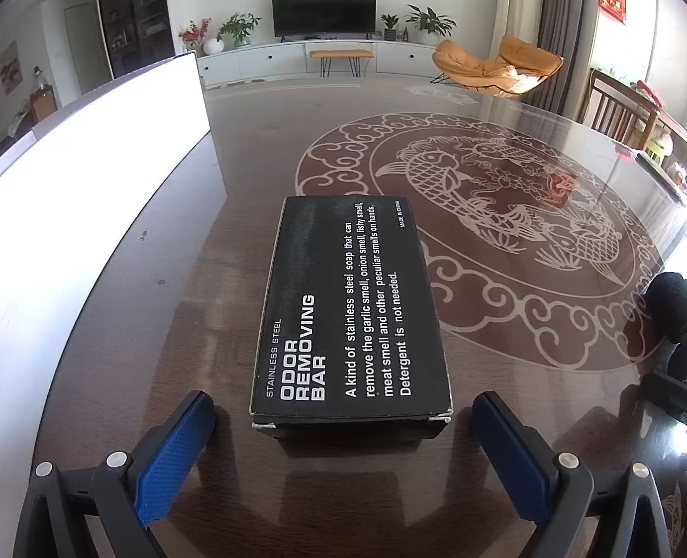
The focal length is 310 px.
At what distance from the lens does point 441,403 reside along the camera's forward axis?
0.073m

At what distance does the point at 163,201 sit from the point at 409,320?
193 mm

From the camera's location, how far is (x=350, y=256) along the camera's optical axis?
11.0 cm

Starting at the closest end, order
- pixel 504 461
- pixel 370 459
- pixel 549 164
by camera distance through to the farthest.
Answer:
pixel 504 461, pixel 370 459, pixel 549 164

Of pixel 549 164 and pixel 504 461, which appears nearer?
pixel 504 461

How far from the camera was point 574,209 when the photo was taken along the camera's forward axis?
0.637ft

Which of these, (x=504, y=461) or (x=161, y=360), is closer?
(x=504, y=461)

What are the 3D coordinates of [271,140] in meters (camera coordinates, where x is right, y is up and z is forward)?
(-0.063, 0.123, 0.246)

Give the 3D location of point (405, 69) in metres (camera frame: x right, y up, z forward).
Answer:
(0.523, 1.812, 2.143)

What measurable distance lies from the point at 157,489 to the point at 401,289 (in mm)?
96

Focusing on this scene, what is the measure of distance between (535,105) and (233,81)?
8.522 ft

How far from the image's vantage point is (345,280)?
0.335 feet

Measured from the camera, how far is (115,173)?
149mm

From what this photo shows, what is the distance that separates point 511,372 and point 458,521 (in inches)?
2.50

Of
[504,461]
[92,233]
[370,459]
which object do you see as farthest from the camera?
[92,233]

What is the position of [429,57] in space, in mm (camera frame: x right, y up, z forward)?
(723, 1914, 2049)

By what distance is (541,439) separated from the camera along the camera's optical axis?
0.063 m

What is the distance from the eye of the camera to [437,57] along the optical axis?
1.526 m

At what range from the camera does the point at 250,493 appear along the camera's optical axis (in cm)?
8.0

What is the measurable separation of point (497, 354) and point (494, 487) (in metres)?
0.055

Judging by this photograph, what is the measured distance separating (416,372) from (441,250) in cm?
9.0

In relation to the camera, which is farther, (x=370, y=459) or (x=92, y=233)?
(x=92, y=233)

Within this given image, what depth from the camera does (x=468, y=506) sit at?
0.076m
